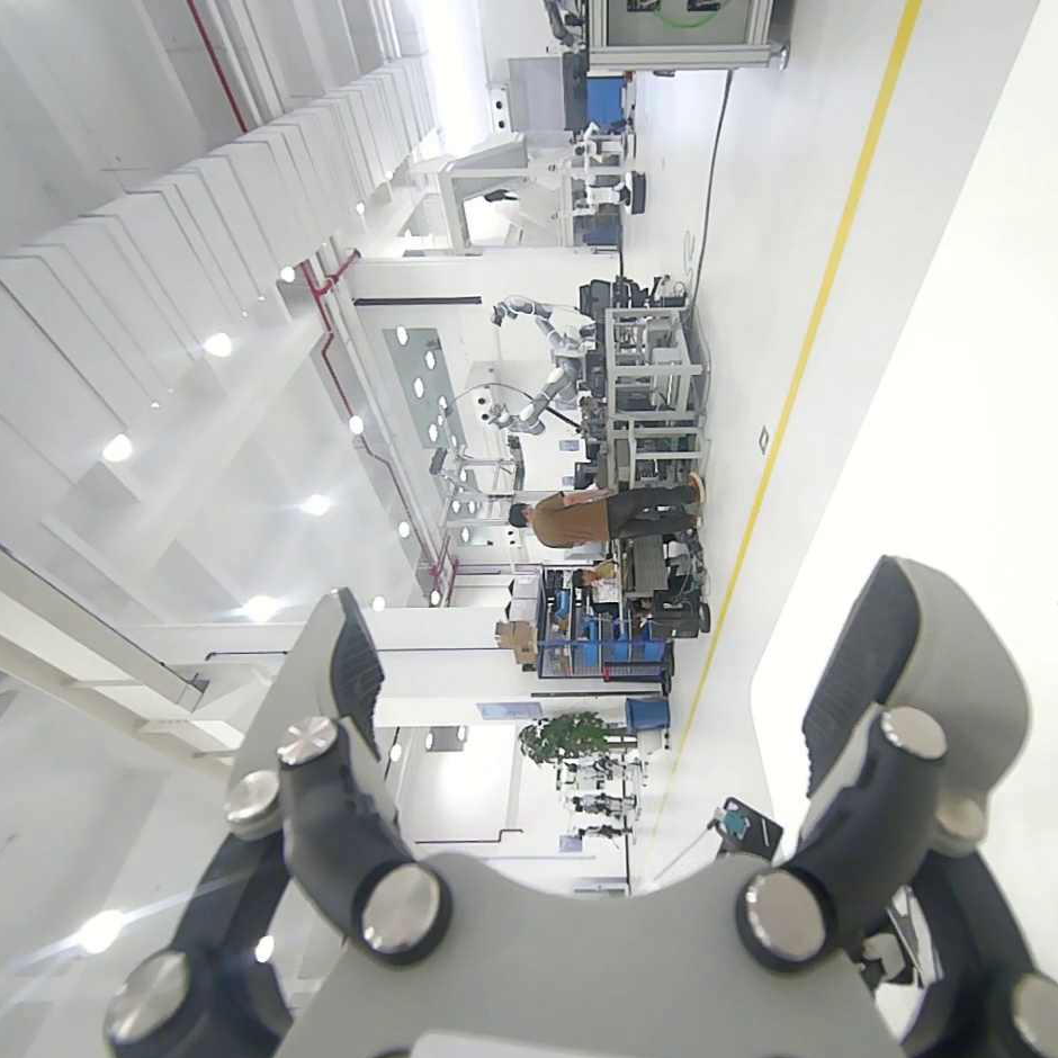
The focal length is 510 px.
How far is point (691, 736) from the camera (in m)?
4.580
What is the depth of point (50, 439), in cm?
268.6
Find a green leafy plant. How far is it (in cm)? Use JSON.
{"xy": [567, 736], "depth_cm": 606.1}
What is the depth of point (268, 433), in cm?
503.5
